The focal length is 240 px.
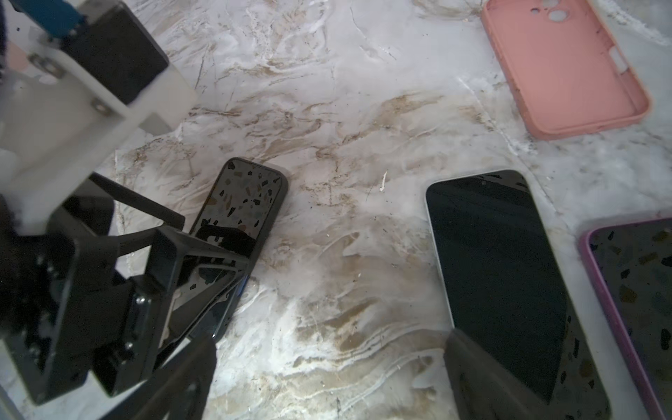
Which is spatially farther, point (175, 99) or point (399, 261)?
point (399, 261)

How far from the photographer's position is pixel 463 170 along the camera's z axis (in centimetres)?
19.0

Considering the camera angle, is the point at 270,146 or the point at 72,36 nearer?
the point at 72,36

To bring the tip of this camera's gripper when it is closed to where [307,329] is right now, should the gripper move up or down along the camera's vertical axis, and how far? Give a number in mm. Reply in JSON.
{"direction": "down", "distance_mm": 36}

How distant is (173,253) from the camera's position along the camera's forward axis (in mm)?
106

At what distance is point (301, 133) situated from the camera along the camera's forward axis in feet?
0.78

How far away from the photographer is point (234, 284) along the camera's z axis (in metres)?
0.17

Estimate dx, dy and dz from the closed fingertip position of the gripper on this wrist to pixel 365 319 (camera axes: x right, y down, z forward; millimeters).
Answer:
(26, 26, 79)

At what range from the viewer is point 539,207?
170 mm

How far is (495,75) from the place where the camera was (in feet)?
0.69

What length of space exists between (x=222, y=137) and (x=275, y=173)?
0.298 feet

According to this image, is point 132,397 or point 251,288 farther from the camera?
point 251,288

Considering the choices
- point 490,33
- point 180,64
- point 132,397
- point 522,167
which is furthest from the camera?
point 180,64

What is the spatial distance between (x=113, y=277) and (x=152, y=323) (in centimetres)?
2.5

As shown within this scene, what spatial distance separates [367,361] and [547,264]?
132 millimetres

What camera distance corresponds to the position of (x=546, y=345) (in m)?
0.14

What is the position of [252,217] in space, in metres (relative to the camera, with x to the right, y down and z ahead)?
(-0.071, 0.008, 0.211)

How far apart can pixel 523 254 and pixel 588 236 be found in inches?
1.54

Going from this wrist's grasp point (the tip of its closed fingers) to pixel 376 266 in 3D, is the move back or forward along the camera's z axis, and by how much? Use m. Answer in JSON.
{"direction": "forward", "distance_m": 0.089}

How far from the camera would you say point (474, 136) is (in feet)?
0.65

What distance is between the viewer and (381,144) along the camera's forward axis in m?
0.21

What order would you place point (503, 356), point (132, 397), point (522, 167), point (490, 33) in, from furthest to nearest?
point (490, 33)
point (522, 167)
point (503, 356)
point (132, 397)

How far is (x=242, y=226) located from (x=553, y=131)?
0.844 ft

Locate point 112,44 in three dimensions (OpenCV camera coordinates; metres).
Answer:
(-0.085, -0.060, 0.091)

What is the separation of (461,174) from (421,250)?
0.07m

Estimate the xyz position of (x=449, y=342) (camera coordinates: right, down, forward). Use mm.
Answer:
(46, 49, 91)

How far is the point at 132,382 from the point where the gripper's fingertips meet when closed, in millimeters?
93
